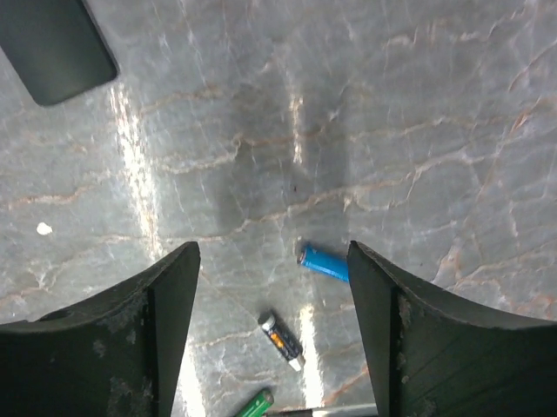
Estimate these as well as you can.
**Can you tell me which is farther away, point 86,375 or point 63,291? Reply in plain English.**
Point 63,291 is further away.

**Can you tell me which is farther away, point 294,315 or point 228,82? Reply in plain English.**
Point 294,315 is further away.

**Can you tell me which is farther away, point 210,370 or point 30,255? Reply in plain English.**
Point 210,370 is further away.

**how far away is point 465,251 from the camera in this shot
Reply in plain English.**
Roughly 195 millimetres from the viewpoint.

